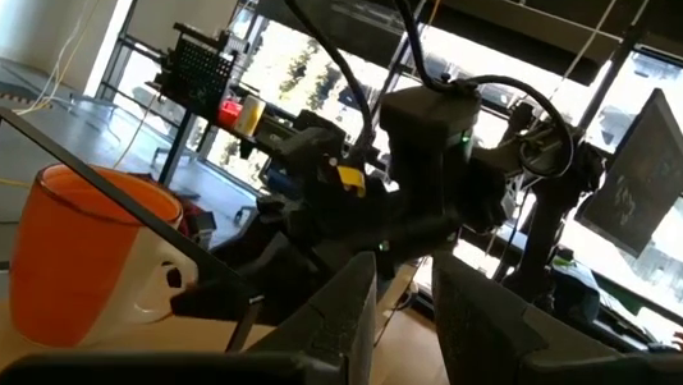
I need the actual distance from the point at [601, 311] to the point at [409, 328], not the on-screen one. [cm] Format: JSON
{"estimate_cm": 76.9}
in the picture how much farther away the point at [274, 65] is than the point at [427, 166]
[cm] Format: JSON
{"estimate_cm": 345.5}
If you stretched a string from the point at [427, 166] straight to the point at [274, 65], how long would it be? [cm] Format: JSON
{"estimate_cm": 368.8}
Find the depth of the point at [601, 311]. [cm] Format: JSON
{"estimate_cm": 112.5}
How far is the point at [409, 328] from me, looking through this camera? [cm] Format: JSON
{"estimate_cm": 68.7}
Could you figure out which of the point at [655, 349] and the point at [642, 70] is farther away? Format: JSON
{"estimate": "point at [642, 70]"}
How much distance separates the camera from the point at [441, 136]? [cm] Format: JSON
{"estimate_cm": 26.7}
Straight-line distance, the point at [655, 349] to the point at [642, 70]? [cm] Format: JSON
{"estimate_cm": 263.2}
